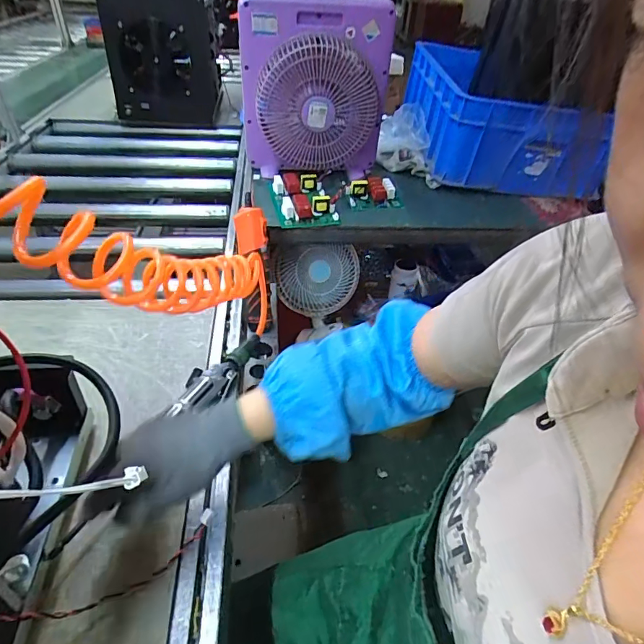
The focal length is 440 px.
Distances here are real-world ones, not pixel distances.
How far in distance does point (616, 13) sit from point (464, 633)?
42.76 inches

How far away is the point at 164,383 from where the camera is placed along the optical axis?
0.579 meters

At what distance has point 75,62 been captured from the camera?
5.702 feet

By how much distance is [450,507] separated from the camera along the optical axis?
0.911 feet

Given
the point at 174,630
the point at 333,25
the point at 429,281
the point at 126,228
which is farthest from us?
the point at 429,281

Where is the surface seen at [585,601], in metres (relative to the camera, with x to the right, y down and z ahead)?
(0.113, 0.120, 0.189)

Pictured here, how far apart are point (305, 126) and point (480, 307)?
75.2cm

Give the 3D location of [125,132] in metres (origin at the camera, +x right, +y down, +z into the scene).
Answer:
(-0.560, -0.541, 1.254)

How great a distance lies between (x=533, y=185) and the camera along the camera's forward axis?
3.347 ft

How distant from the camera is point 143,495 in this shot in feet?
1.214

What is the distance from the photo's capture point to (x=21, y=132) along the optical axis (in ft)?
3.830

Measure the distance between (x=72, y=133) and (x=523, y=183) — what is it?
119.8 cm

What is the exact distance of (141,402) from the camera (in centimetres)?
54.7

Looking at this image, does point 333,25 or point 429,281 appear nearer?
point 333,25

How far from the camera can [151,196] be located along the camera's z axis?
3.499 feet

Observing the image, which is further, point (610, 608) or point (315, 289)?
point (315, 289)

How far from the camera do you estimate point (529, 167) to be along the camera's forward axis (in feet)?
3.261

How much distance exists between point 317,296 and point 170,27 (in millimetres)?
785

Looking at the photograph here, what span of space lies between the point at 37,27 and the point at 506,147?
7.136 feet

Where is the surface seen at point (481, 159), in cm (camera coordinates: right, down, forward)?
(35.4, -36.0, 97.6)

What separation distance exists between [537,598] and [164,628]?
0.319 meters

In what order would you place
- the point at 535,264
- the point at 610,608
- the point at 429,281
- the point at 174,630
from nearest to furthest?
the point at 610,608, the point at 535,264, the point at 174,630, the point at 429,281

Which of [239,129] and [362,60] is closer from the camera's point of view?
[362,60]
